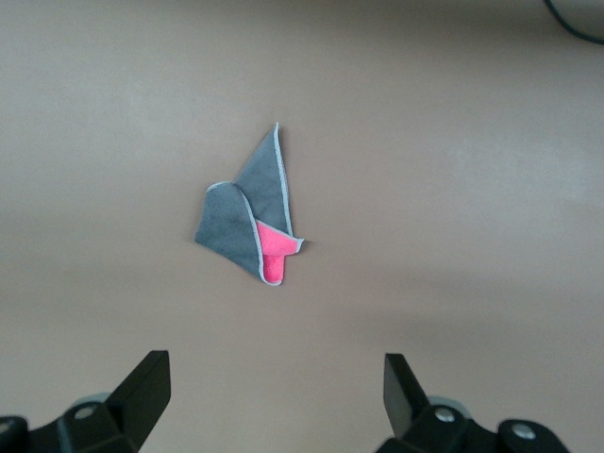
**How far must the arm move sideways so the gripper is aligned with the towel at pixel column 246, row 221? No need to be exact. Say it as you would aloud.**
seven centimetres left

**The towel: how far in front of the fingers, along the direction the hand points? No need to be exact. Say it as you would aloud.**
thirty-eight centimetres

